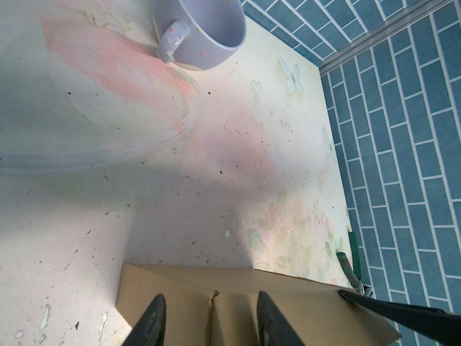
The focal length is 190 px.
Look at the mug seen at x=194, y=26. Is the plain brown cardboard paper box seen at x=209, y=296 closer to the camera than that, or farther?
closer
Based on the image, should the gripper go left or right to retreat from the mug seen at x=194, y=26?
right
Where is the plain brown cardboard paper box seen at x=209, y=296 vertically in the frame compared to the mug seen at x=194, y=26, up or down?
down
